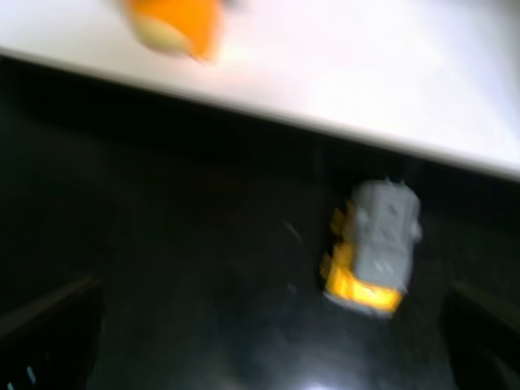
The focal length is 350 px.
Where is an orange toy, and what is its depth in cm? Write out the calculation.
Pixel: (176, 23)
Edge pixels: (135, 29), (217, 29)
Span in the image = 217 − 135 = 82 px
Physical span ≈ 5.8 cm
Distance from the camera = focal length × physical span ÷ span in the image = 350 × 5.8 ÷ 82 = 24.8 cm
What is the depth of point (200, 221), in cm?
33.6
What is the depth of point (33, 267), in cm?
32.1
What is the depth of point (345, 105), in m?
0.27
